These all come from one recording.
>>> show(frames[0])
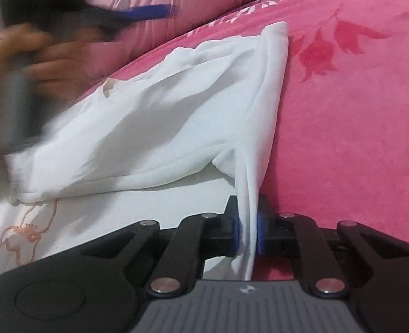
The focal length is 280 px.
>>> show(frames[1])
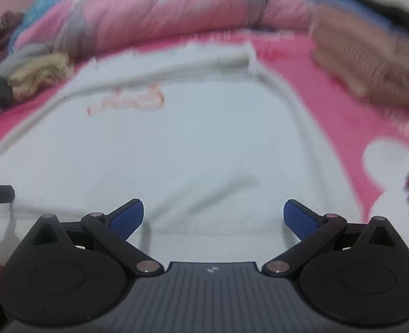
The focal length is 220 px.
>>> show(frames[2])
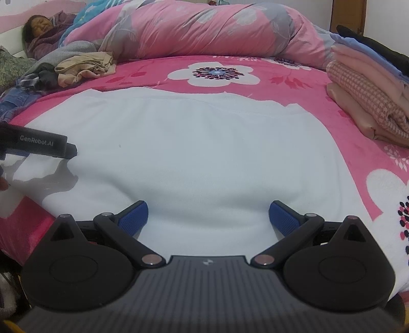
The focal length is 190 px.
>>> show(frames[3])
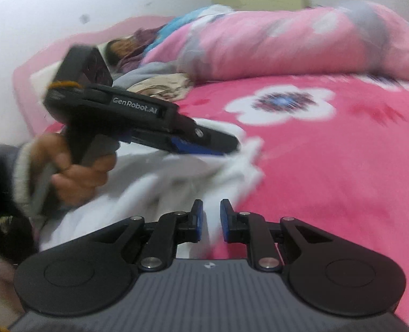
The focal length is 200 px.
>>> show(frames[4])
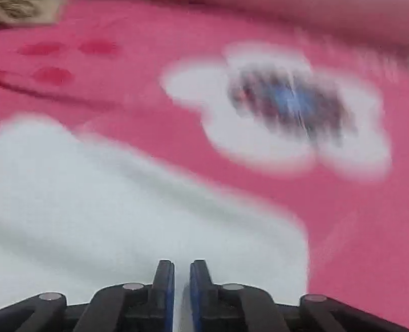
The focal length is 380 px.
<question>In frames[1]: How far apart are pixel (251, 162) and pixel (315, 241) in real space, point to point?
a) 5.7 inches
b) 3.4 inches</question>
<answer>a)</answer>
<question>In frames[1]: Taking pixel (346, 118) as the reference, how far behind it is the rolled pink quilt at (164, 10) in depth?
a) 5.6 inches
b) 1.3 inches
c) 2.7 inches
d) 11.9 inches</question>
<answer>d)</answer>
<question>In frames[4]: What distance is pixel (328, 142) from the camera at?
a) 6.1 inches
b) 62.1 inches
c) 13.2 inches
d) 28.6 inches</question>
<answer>c)</answer>
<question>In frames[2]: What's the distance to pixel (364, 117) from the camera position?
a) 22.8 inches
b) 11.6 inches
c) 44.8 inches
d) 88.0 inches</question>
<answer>b)</answer>
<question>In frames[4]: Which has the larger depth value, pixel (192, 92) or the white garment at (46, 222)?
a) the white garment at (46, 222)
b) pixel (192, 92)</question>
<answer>b)</answer>
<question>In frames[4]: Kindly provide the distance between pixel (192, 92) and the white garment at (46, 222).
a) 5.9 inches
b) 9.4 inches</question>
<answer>b)</answer>
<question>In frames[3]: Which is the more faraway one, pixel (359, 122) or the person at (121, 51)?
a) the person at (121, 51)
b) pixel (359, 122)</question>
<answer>a)</answer>
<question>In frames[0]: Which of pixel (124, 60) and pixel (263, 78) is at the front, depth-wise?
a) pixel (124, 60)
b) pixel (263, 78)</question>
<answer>b)</answer>
